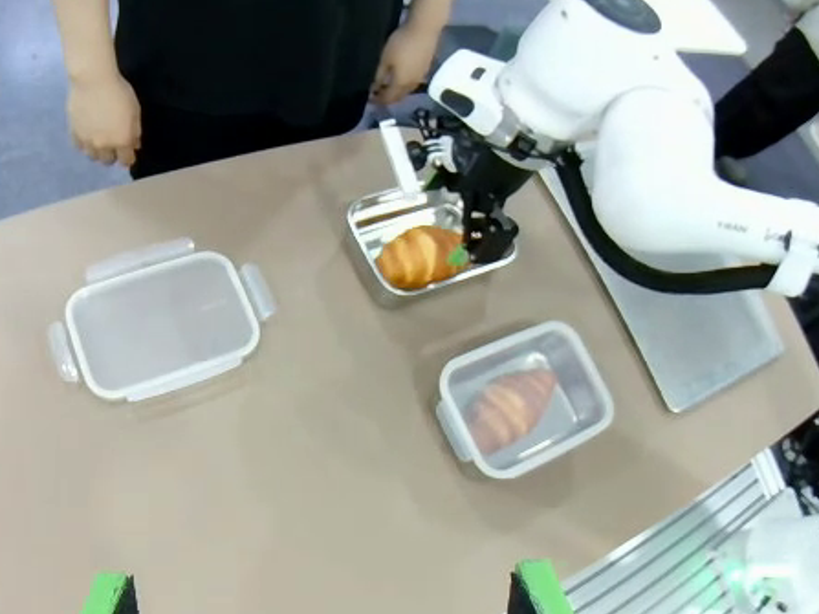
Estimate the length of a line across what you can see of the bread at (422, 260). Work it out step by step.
True size ≈ 6.4 cm
Opposite edges: (411, 229), (430, 282)
Size in pixels = √((430 − 411)² + (282 − 229)²) = 56 px
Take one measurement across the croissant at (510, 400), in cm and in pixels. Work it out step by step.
True size ≈ 6.7 cm
Opposite edges: (499, 377), (527, 433)
Size in pixels = √((527 − 499)² + (433 − 377)²) = 63 px
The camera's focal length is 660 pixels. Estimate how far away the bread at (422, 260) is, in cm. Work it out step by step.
Distance from the camera = focal length × true size ÷ size in pixels = 660 × 6.4 ÷ 56 = 75.4 cm
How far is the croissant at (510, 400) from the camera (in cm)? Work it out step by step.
Distance from the camera = focal length × true size ÷ size in pixels = 660 × 6.7 ÷ 63 = 70.2 cm
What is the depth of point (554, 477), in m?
0.715
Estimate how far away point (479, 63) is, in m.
0.527
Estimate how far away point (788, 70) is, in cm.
157.5
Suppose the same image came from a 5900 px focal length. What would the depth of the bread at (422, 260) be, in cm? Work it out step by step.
Distance from the camera = focal length × true size ÷ size in pixels = 5900 × 6.4 ÷ 56 = 674.3 cm
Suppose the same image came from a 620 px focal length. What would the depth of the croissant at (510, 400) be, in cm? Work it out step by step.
Distance from the camera = focal length × true size ÷ size in pixels = 620 × 6.7 ÷ 63 = 65.9 cm
